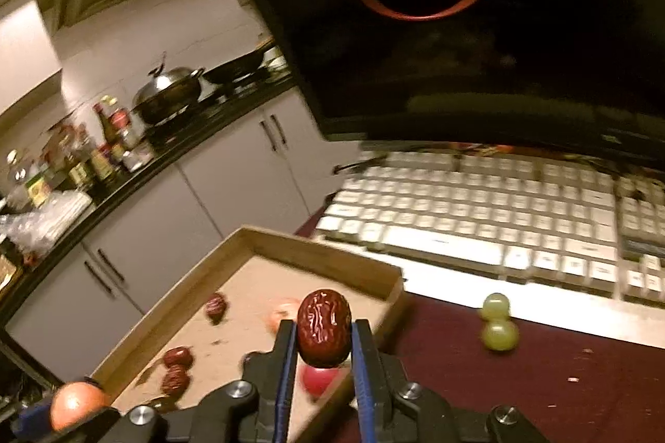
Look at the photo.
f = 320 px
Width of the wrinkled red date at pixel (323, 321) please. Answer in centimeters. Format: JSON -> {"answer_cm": 1.9}
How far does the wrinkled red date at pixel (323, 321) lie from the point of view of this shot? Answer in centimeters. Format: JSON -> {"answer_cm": 11.4}
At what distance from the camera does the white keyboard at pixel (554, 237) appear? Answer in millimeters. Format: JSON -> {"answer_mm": 202}
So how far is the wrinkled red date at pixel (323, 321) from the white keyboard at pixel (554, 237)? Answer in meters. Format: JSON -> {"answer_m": 0.205}
